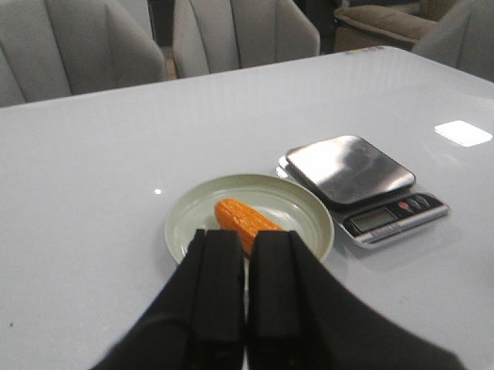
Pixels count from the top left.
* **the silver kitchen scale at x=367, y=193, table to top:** 4.0 cm
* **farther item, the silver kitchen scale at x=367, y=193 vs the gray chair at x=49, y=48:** the gray chair
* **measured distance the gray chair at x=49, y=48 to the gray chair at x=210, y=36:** 45.3 cm
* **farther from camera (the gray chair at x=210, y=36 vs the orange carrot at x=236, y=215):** the gray chair
